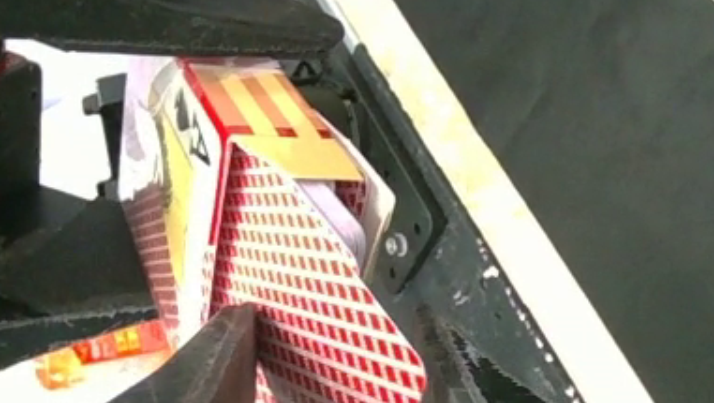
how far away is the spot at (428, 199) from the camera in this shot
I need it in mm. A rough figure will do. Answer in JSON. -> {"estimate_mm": 439}
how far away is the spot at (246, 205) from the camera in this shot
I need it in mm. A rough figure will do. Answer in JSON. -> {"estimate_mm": 142}
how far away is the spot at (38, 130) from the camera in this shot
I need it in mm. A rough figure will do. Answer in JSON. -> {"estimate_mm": 219}
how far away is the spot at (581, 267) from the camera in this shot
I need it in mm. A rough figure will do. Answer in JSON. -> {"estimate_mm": 351}
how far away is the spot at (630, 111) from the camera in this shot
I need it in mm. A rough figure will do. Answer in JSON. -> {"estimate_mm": 318}
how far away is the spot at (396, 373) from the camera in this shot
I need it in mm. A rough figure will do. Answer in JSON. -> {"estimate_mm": 108}
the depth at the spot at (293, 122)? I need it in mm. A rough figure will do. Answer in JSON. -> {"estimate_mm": 149}
